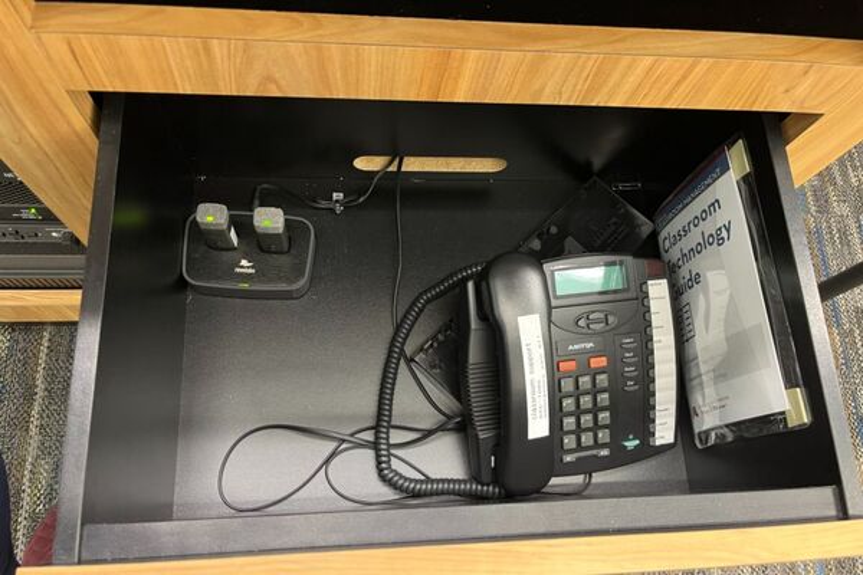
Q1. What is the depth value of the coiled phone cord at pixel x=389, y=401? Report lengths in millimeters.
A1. 900

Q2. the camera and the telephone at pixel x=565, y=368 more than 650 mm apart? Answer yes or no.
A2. Yes.

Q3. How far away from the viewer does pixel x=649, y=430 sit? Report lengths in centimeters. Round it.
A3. 90

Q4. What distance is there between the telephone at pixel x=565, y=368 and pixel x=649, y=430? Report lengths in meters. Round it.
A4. 0.11

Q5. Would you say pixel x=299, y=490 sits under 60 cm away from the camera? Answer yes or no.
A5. No.

